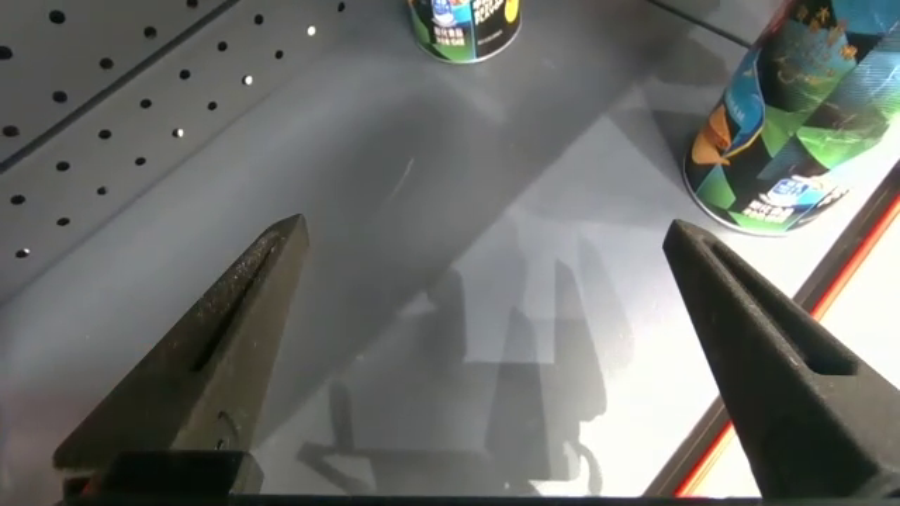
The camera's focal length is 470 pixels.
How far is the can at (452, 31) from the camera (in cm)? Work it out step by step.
Actual size ≈ 6.1 cm
Edges: (414, 31), (518, 31)
Size in pixels = 518 − 414 = 104 px
Distance from the camera = focal length × actual size ÷ size in pixels = 470 × 6.1 ÷ 104 = 27.6 cm
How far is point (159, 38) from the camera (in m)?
0.227
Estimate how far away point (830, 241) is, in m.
0.214
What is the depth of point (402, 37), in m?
0.295
